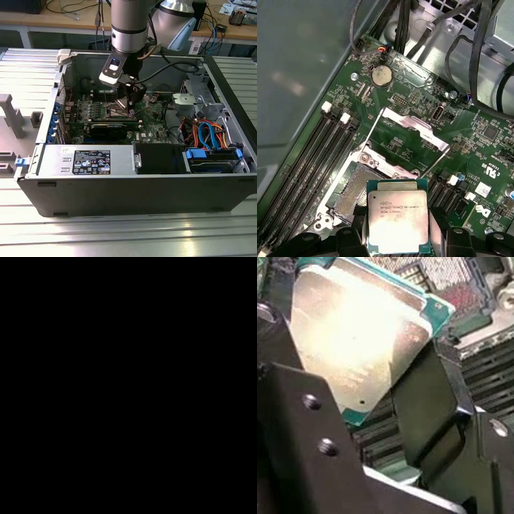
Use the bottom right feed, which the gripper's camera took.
[request] How far back from the lens is the cpu at (361, 320)?
[reply] 14.1cm
[request] Tell me which of the point at (399, 509) and the point at (348, 400) is more distant from the lens.
[reply] the point at (348, 400)
[request] Need depth of the point at (446, 460) from the camera.
[reply] 12.1cm
[request] Find the distance between the point at (311, 472) and the camera.
[reply] 7.4cm
[request] What's the z-distance of the point at (273, 493) from the camera?
[reply] 7.5cm
[request] What's the depth of the point at (409, 304) in this frame?
[reply] 14.4cm
